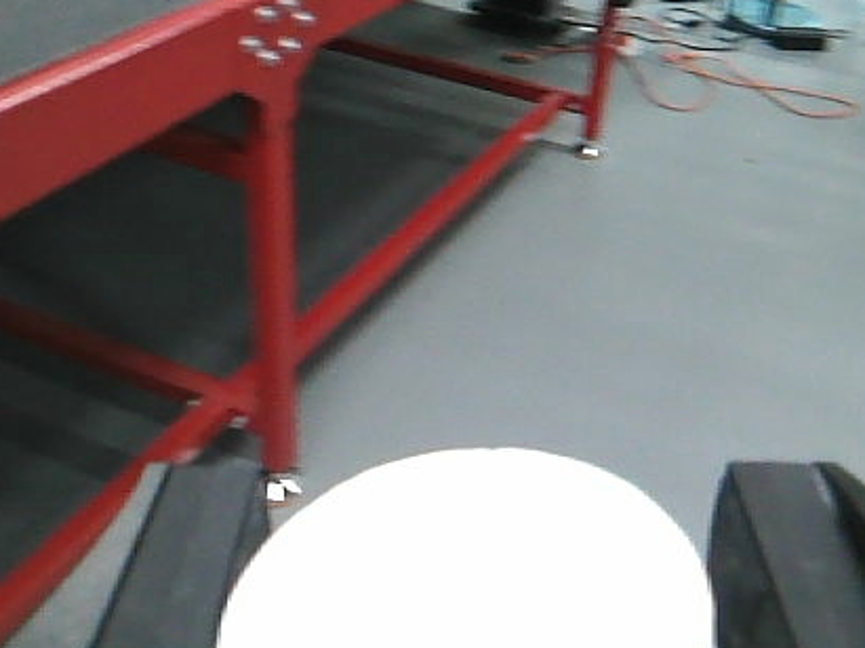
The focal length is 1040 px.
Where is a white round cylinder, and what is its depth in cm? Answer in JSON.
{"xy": [459, 588], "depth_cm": 11.5}
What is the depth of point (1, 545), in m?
1.468
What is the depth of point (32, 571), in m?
1.271
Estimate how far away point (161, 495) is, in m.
0.128
